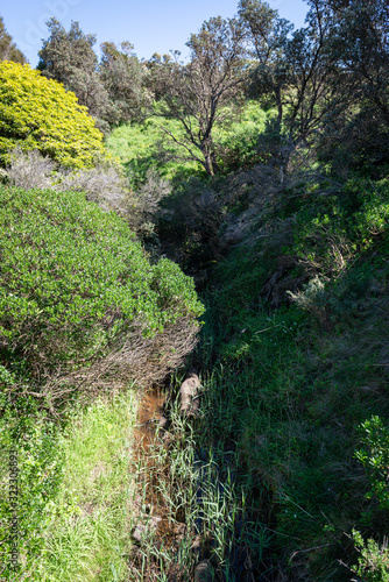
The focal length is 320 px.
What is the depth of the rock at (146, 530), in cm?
299.2
